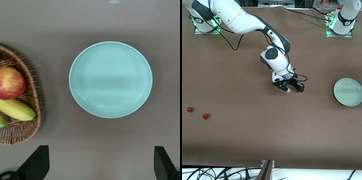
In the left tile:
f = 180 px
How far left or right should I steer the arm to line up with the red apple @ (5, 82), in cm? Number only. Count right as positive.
-21.6
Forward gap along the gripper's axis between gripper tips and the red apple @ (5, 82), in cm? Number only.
21.0
